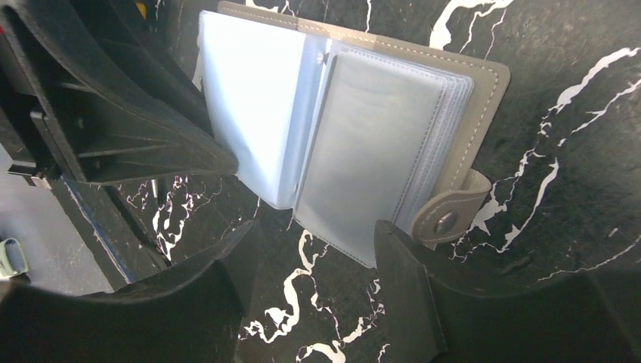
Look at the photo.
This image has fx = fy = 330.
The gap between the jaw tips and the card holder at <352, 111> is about 2.1 in.
